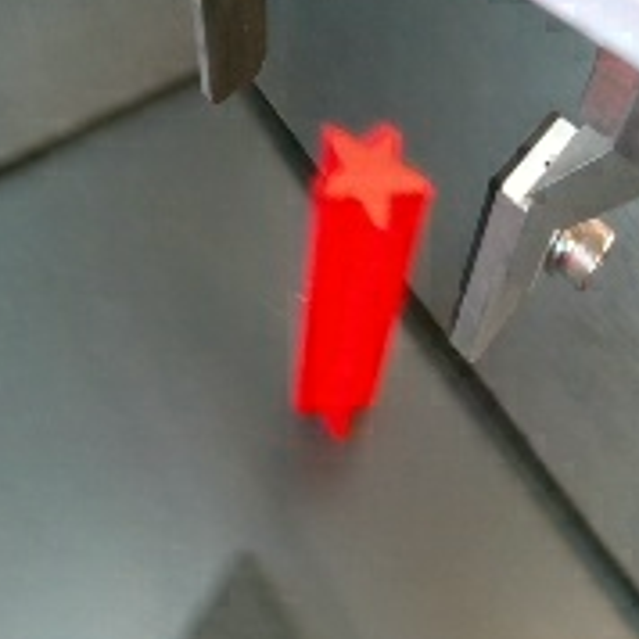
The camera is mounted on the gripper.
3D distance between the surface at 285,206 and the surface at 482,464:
139 mm
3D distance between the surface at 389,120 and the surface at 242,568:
178 mm
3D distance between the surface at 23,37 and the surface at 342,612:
258 mm
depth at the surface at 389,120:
279 mm
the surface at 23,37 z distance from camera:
279 mm
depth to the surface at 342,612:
211 mm
